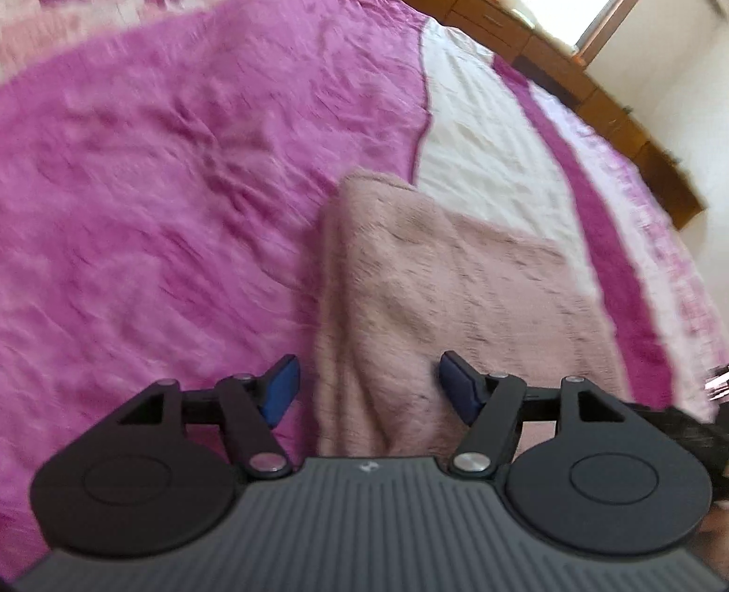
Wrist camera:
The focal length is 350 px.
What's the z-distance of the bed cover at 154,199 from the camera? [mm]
The camera sees the bed cover at 154,199 at a depth of 180 millimeters.
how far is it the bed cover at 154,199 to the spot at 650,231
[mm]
The distance from the bed cover at 154,199 to the spot at 650,231 is 1026 millimeters.
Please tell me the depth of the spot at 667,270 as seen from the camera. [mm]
From the viewpoint of this photo, the spot at 667,270 is 595 millimeters away.
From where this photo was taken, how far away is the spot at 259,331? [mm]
The spot at 259,331 appears at a camera distance of 164 millimeters.
